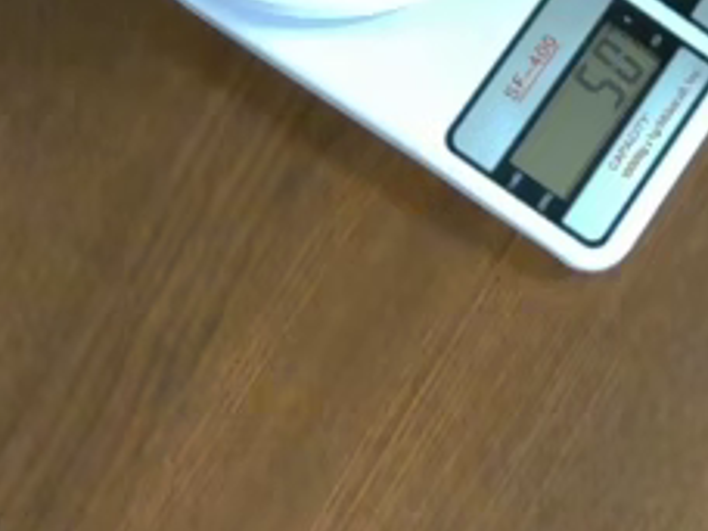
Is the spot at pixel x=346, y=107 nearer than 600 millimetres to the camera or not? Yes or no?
yes

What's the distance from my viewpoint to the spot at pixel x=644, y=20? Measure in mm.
290 millimetres

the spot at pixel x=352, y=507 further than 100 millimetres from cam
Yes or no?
yes

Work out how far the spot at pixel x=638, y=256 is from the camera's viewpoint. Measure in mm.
297 millimetres

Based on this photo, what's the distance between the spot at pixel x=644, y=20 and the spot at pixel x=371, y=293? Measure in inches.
4.5 inches

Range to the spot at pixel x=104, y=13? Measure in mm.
339 millimetres

